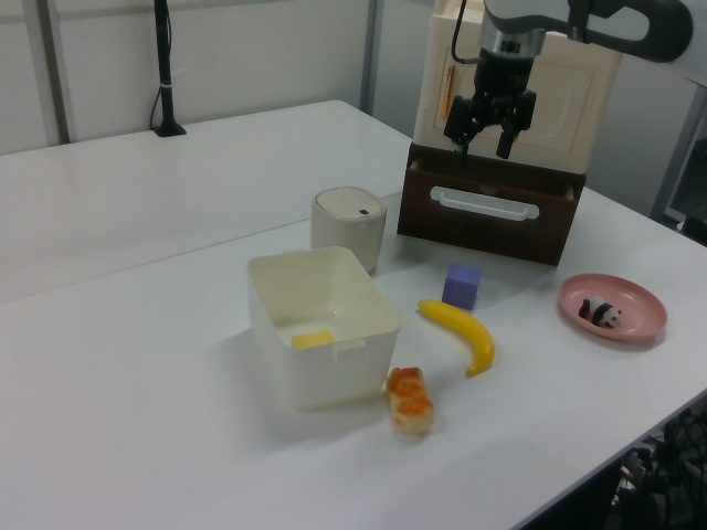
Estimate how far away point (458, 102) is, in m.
0.943
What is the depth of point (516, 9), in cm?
74.8
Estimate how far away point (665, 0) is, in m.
0.637
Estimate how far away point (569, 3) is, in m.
0.702
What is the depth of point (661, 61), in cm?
66.3
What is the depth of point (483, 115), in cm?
96.2
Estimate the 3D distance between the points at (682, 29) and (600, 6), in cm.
8.5
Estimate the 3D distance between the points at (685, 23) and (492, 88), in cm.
32.4
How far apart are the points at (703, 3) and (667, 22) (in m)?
0.033
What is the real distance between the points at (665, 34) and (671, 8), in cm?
2.4
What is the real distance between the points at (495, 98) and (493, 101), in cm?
0.4
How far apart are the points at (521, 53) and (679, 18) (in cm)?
28.2
